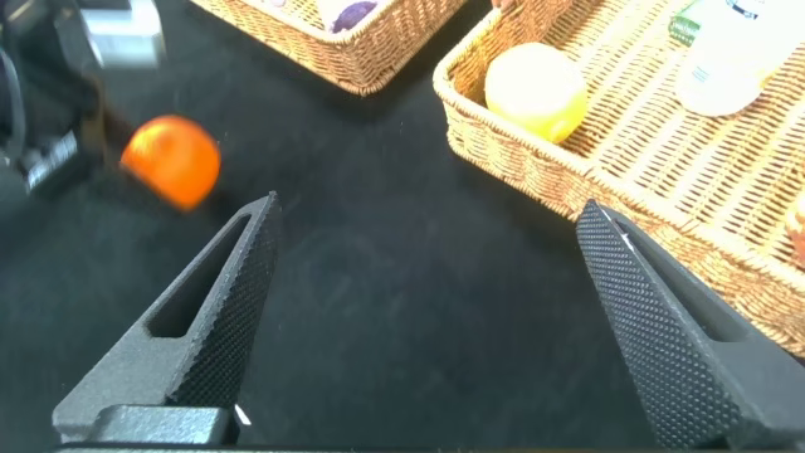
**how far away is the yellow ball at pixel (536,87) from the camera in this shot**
27.5cm

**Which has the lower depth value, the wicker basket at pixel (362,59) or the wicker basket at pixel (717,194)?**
the wicker basket at pixel (717,194)

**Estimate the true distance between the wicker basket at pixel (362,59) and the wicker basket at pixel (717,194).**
29.1cm

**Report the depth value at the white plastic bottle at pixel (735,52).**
24.0cm

